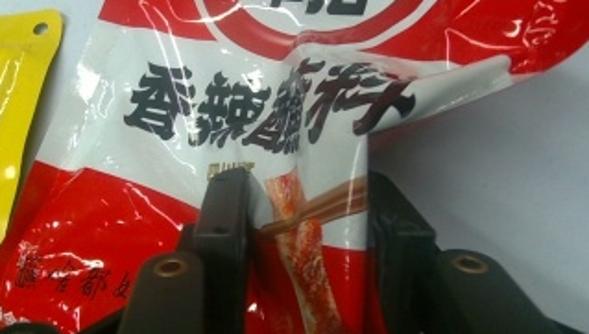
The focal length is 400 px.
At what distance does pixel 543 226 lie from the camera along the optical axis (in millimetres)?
111

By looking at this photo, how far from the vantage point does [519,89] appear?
4.93 inches

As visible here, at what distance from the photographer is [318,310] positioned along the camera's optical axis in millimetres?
74

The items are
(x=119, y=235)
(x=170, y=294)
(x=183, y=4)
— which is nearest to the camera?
(x=170, y=294)

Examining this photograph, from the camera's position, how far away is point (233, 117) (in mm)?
119

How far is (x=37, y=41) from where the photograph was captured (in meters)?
0.164

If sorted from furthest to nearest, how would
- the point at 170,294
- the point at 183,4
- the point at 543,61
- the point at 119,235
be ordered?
the point at 183,4 > the point at 119,235 > the point at 543,61 > the point at 170,294

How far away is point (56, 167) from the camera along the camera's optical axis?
0.128m

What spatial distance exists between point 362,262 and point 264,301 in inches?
1.04

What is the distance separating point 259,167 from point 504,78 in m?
0.057

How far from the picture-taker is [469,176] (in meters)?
0.118

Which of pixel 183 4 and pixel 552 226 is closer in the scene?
pixel 552 226

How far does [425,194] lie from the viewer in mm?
119

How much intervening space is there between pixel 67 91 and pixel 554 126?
0.161m

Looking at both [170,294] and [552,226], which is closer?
[170,294]

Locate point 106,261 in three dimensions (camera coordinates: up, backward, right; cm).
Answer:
(-2.6, -10.5, -5.1)

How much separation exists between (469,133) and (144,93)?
103 millimetres

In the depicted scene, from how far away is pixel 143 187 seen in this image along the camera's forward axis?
0.379ft

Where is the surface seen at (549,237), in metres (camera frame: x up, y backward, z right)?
(-0.018, -0.110, 0.066)

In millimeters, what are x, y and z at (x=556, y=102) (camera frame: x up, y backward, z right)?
(19, -122, 75)

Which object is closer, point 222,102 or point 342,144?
point 342,144

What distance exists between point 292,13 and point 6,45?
13.1 centimetres

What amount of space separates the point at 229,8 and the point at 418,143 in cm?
7.3
